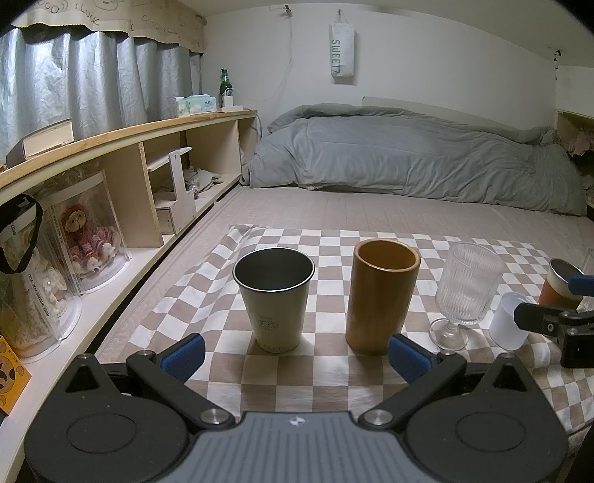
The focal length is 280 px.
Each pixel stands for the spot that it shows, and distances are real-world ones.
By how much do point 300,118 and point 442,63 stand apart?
89.1 cm

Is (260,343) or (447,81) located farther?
(447,81)

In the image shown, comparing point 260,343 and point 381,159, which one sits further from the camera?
point 381,159

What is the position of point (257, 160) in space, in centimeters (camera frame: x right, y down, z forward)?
(-15.6, -44.1, 104.4)

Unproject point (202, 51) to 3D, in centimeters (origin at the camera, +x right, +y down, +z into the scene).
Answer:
(-51.5, -121.0, 110.9)

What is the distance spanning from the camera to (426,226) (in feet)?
2.68

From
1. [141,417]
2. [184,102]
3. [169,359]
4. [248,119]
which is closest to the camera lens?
[141,417]

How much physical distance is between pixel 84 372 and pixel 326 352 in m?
0.28

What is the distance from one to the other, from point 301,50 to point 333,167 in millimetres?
745

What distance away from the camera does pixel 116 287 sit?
464 mm

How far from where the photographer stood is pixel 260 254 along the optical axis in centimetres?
31.5

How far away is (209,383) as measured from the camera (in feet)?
0.96

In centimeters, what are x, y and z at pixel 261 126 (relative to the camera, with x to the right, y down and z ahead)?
(-18.9, -78.3, 135.0)

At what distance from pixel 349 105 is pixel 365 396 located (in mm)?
1352

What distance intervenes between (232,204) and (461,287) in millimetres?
806

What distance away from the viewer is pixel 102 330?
16.08 inches

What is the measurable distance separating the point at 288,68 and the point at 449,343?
145.6 centimetres

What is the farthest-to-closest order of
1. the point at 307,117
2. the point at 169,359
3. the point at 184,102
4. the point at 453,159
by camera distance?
the point at 307,117, the point at 453,159, the point at 184,102, the point at 169,359

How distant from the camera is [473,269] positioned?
0.797ft

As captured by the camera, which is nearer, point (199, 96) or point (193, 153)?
point (199, 96)

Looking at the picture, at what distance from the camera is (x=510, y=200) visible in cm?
99.7

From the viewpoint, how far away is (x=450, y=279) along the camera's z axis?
27.6 centimetres

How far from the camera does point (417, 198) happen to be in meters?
1.04
